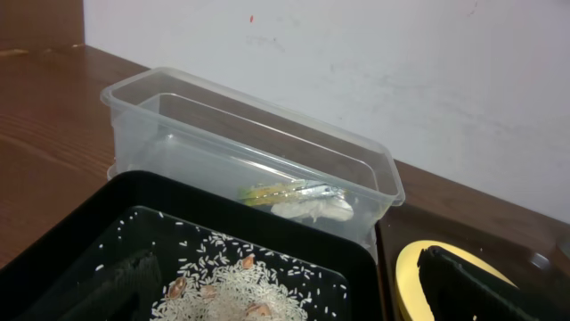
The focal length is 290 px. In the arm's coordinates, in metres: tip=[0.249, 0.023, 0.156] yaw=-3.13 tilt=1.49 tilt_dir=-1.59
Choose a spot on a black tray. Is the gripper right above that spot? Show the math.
Black tray: at (58, 261)
Going straight down, the gripper lands: below the picture
Error right in the picture: about -0.131 m
Error up in the picture: about 0.080 m
Picture right, in the arm's axes = (cos(yaw), sin(yaw)) = (cos(-3.13), sin(-3.13)) = (-1.000, -0.012)
Picture up, in the arm's axes = (-sin(yaw), cos(yaw)) = (0.012, -1.000)
Move = error right * picture right + error up * picture up = -0.131 * (-1.000, -0.012) + 0.080 * (0.012, -1.000) = (0.132, -0.078) m
Target = tip + move = (0.249, 0.023) + (0.132, -0.078) = (0.381, -0.055) m
Length of the move = sqrt(0.132^2 + (-0.078)^2) = 0.153 m
Lined up (within 0.02 m)? 0.153 >= 0.02, so no
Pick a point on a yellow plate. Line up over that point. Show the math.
Yellow plate: at (414, 307)
Going straight down, the gripper lands: below the picture
Error right in the picture: about 0.192 m
Error up in the picture: about 0.114 m
Picture right, in the arm's axes = (cos(yaw), sin(yaw)) = (cos(-3.13), sin(-3.13)) = (-1.000, -0.012)
Picture up, in the arm's axes = (-sin(yaw), cos(yaw)) = (0.012, -1.000)
Move = error right * picture right + error up * picture up = 0.192 * (-1.000, -0.012) + 0.114 * (0.012, -1.000) = (-0.191, -0.116) m
Target = tip + move = (0.249, 0.023) + (-0.191, -0.116) = (0.058, -0.093) m
Length of the move = sqrt((-0.191)^2 + (-0.116)^2) = 0.223 m
Lined up before the move (within 0.02 m)? 0.223 >= 0.02, so no
